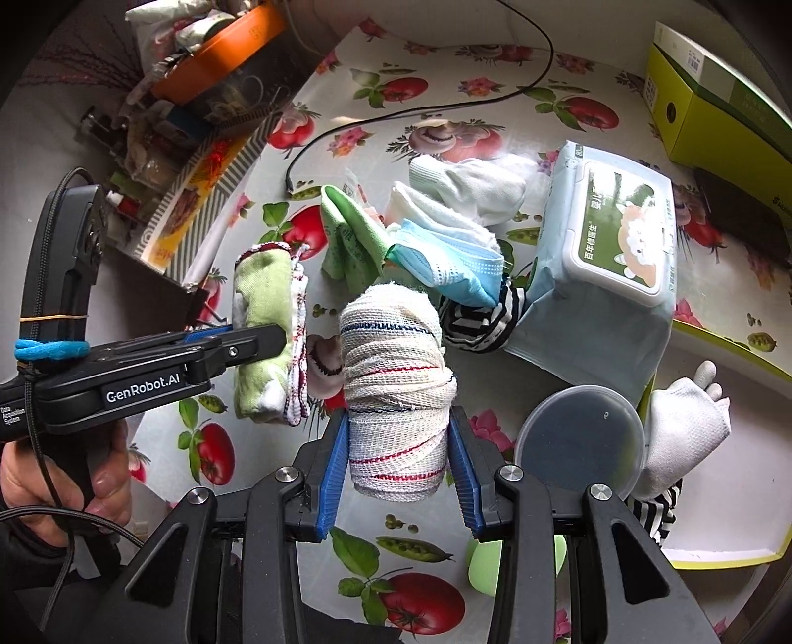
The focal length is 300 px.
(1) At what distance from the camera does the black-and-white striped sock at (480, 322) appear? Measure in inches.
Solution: Looks like 7.0 in.
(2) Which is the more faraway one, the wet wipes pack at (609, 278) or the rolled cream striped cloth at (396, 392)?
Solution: The wet wipes pack.
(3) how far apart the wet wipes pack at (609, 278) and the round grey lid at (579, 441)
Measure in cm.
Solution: Close to 8.3 cm.
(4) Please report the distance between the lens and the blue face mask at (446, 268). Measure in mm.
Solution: 145 mm, roughly.
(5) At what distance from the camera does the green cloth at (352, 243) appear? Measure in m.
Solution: Roughly 0.211 m.
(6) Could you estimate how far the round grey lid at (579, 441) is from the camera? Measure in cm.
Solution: Close to 12.2 cm.
